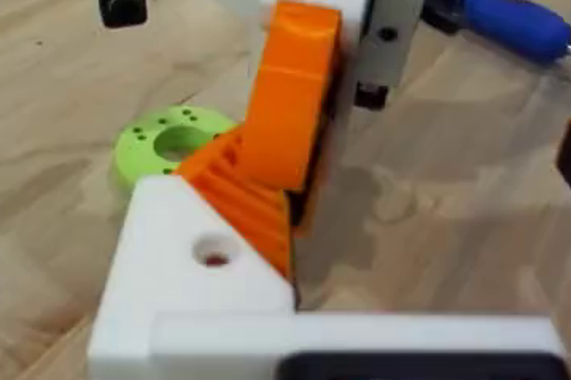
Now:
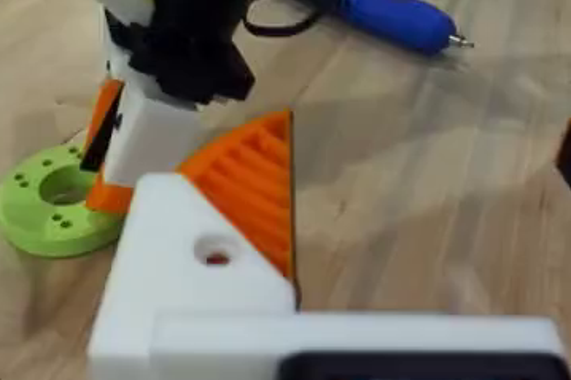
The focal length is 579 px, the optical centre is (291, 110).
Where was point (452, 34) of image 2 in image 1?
out of view
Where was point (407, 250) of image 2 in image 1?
[499, 254]
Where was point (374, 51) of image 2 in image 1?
[485, 53]
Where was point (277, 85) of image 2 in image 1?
hidden
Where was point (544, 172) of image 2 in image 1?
out of view
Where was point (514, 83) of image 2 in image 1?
out of view
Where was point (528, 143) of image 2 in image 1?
out of view
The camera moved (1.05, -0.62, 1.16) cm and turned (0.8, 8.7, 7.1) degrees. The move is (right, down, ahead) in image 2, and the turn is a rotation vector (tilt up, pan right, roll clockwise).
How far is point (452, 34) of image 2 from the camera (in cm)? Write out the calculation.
Match in image 1: out of view, so can't triangulate
Estimated depth ≈ 54.8 cm
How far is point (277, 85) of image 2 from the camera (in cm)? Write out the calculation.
Match in image 1: hidden, so can't triangulate
Estimated depth ≈ 50.9 cm
